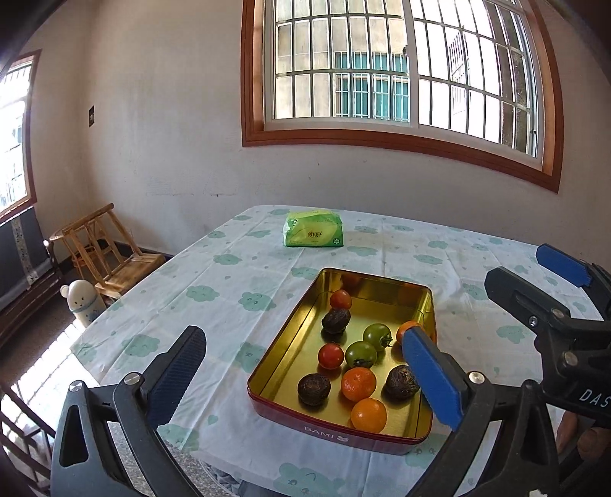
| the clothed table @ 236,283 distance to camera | 418 mm |
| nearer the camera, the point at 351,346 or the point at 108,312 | The point at 351,346 |
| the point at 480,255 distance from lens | 502 mm |
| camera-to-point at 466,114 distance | 772 mm |
